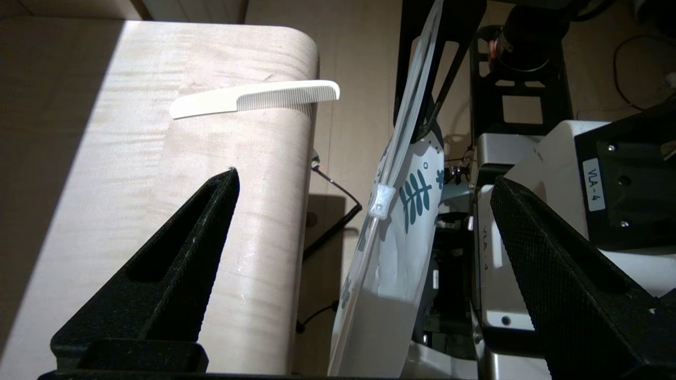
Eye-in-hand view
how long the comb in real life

17 centimeters

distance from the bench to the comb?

13 centimeters

